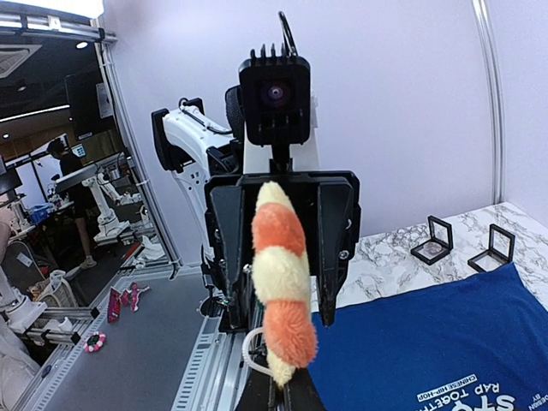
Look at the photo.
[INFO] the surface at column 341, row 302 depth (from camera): 549 millimetres
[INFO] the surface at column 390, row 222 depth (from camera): 785 millimetres
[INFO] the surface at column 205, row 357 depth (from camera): 511 millimetres
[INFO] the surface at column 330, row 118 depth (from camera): 697 millimetres
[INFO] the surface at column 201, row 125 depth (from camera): 399 millimetres
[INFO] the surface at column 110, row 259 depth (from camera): 3274 millimetres
